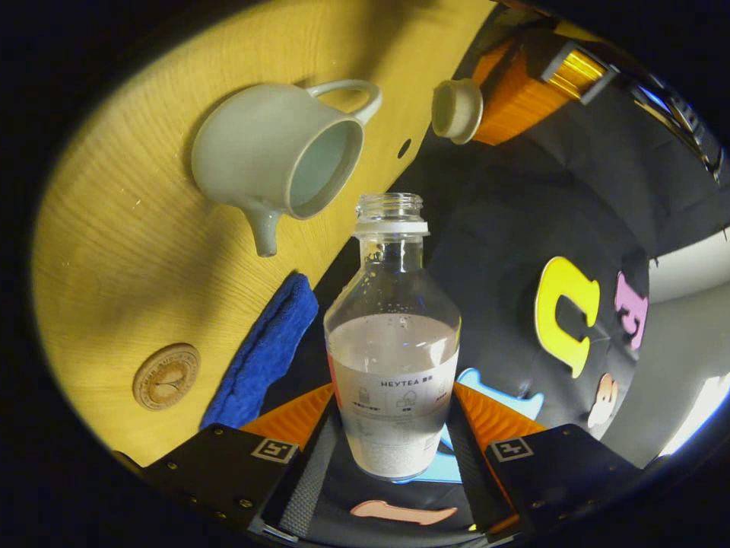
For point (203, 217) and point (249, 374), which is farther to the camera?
point (249, 374)

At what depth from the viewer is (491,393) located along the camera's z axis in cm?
39.7

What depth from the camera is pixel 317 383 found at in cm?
40.6

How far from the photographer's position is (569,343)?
435 millimetres

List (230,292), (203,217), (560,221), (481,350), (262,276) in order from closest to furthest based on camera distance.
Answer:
(203,217) → (230,292) → (262,276) → (481,350) → (560,221)

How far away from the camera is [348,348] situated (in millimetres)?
88

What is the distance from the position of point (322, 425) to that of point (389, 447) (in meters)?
0.04

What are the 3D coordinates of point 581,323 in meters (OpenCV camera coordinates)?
(0.602, 0.158, 0.461)

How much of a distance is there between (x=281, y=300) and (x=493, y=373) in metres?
0.44

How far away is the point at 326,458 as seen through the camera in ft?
0.27

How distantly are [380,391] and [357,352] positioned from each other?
0.02 metres

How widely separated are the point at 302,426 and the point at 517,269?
0.56 metres

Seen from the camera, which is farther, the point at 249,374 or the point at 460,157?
the point at 460,157

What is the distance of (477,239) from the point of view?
0.51 meters

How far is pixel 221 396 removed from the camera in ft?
0.96

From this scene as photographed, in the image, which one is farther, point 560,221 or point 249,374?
point 560,221

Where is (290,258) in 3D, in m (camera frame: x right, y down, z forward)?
(-0.115, -0.027, 0.360)

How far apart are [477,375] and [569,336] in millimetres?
310

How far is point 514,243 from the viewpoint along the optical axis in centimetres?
50.4

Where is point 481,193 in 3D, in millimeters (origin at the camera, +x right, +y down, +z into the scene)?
(283, -229, 518)

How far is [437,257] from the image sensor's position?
48.9 cm

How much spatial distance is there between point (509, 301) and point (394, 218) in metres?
0.49

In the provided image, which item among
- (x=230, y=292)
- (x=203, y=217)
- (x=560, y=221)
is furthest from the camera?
(x=560, y=221)
